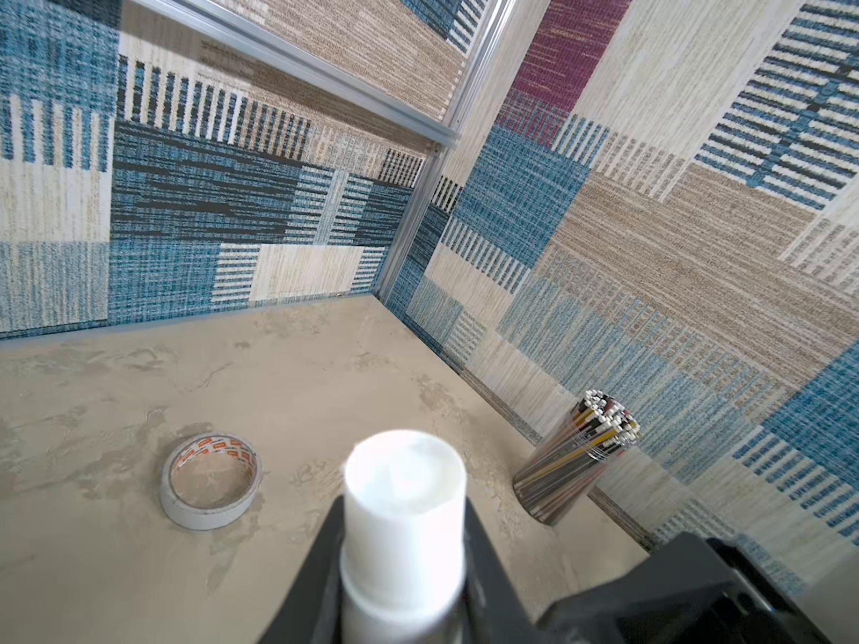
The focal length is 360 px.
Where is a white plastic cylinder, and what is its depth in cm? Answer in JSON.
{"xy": [403, 569], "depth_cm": 6.1}
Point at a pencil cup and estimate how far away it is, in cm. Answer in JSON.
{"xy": [597, 430], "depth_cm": 47.2}
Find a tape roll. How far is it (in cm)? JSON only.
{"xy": [193, 517], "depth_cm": 33.5}
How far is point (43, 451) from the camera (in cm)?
34.2
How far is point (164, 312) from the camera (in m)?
0.562
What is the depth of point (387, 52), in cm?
58.1
